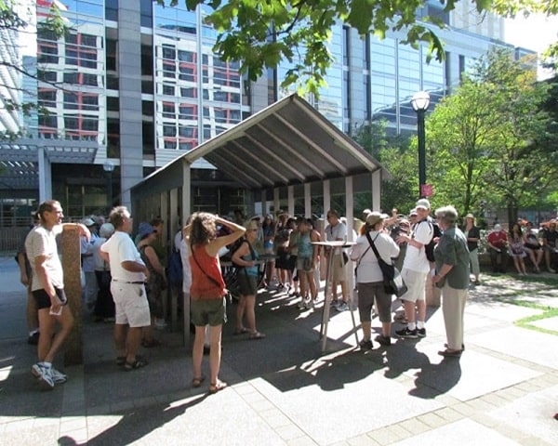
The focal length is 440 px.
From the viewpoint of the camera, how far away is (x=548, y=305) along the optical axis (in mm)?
7871

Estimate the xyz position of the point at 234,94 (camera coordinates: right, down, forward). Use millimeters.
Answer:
(-3168, -9238, 31734)

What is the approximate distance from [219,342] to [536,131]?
13708 millimetres

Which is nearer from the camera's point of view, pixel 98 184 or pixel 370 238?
pixel 370 238

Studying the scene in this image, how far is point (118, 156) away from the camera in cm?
2866

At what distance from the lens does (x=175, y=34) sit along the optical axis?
29875 millimetres

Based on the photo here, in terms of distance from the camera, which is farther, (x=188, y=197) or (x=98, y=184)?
(x=98, y=184)

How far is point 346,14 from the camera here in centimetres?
365

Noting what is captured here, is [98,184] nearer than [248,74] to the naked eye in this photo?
No

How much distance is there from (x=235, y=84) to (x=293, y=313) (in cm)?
2702

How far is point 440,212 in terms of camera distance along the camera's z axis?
17.4 feet

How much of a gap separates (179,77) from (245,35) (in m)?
27.9

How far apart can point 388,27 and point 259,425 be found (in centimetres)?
379

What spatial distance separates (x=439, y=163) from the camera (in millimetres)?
14234

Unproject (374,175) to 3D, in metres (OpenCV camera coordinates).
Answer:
(1.60, -0.80, 7.43)

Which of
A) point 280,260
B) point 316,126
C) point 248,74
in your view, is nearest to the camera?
point 248,74

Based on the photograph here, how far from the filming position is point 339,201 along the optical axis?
25.6 meters

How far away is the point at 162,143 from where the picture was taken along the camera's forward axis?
29766 millimetres

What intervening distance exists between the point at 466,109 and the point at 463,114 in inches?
7.2

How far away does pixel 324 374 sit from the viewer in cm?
470

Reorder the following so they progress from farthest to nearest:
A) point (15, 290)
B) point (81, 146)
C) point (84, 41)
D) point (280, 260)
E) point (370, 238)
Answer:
point (84, 41), point (81, 146), point (15, 290), point (280, 260), point (370, 238)

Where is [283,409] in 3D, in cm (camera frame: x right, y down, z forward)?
(4, 163, 388)

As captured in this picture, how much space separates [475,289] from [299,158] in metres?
4.88
